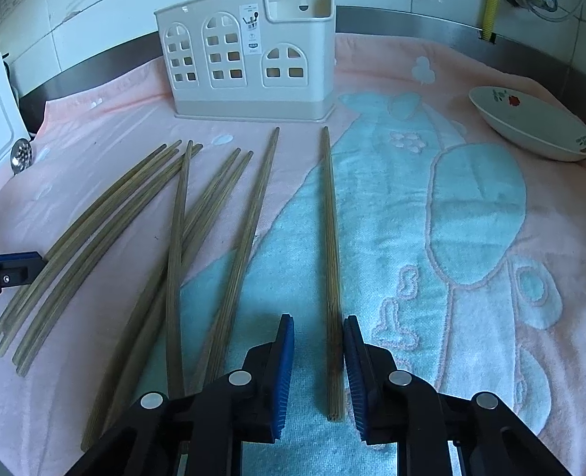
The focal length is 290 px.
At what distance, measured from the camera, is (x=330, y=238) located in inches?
6.35

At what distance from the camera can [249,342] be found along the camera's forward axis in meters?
0.125

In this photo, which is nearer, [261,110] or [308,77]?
[308,77]

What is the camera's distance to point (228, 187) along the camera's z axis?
0.199 meters

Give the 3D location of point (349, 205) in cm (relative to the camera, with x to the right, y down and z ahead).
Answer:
(3.6, -2.1, 18.2)

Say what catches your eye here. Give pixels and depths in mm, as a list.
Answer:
- pink towel (553, 285): 123 mm
- lone chopstick (330, 233): 164 mm
- white holder (246, 68): 244 mm

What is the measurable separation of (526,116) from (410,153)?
241mm

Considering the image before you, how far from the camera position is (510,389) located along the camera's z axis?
0.300 feet

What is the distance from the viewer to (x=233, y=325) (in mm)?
132

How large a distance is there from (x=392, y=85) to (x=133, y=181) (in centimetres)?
34.4

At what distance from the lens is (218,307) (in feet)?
0.456

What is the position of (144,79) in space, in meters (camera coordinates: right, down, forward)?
(-0.238, -0.252, 0.365)

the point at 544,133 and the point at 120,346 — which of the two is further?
the point at 544,133

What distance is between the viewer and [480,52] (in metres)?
0.300

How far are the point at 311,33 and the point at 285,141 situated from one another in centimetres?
10.2

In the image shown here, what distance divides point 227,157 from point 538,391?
0.876 feet

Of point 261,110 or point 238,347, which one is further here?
point 261,110

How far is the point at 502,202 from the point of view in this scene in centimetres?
17.5
